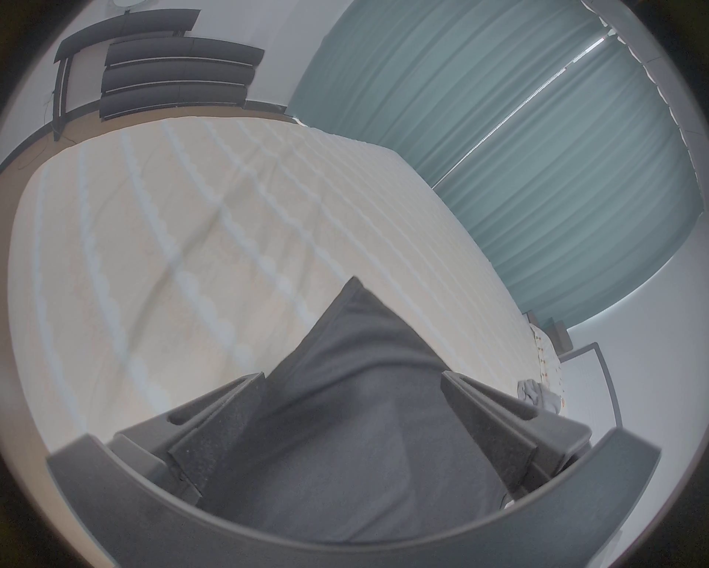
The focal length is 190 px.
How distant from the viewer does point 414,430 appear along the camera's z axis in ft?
0.621

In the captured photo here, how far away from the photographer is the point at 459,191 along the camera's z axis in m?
1.165

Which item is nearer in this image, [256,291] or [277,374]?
[277,374]

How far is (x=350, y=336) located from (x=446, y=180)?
55.60 inches

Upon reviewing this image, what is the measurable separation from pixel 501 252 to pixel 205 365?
165.2 centimetres

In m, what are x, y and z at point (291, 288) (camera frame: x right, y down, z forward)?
(-0.066, 0.005, 0.199)

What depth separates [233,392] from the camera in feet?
0.222

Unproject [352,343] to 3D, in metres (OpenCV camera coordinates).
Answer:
(-0.002, 0.064, 0.201)

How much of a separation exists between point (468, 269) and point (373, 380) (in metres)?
0.590

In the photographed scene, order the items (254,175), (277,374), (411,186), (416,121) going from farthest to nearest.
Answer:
1. (416,121)
2. (411,186)
3. (254,175)
4. (277,374)

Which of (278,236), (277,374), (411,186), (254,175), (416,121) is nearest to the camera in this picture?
(277,374)

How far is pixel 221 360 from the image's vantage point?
5.11 inches

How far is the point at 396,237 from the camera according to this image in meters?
0.395

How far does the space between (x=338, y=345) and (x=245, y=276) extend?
117 mm

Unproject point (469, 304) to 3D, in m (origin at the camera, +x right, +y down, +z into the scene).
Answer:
(0.316, 0.056, 0.471)

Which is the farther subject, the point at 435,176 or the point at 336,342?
the point at 435,176

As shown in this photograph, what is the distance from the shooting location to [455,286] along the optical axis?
0.464 m

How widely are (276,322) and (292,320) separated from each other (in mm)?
16

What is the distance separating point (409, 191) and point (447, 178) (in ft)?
2.518

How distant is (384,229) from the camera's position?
381mm

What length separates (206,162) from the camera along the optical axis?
0.204 metres

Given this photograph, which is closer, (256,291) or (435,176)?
(256,291)

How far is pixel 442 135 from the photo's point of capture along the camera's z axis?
3.376ft
